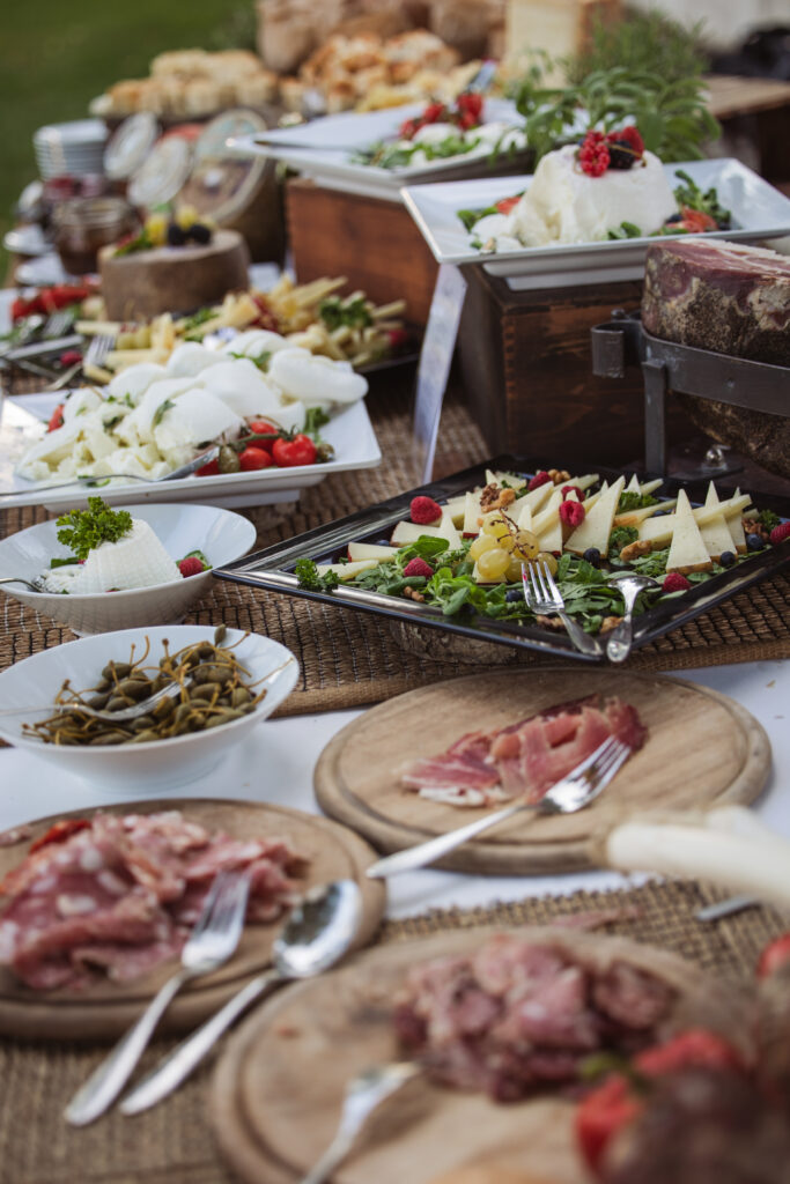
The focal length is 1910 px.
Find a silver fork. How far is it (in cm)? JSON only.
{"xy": [548, 805], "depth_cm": 117.2}
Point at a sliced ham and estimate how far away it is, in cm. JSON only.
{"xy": [524, 1016], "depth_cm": 99.0}
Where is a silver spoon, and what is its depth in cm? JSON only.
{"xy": [289, 957], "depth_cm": 107.9}
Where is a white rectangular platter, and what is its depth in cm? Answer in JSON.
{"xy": [364, 137], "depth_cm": 228.5}
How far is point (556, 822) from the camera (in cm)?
116.8
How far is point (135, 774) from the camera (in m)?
1.226
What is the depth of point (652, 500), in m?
1.474
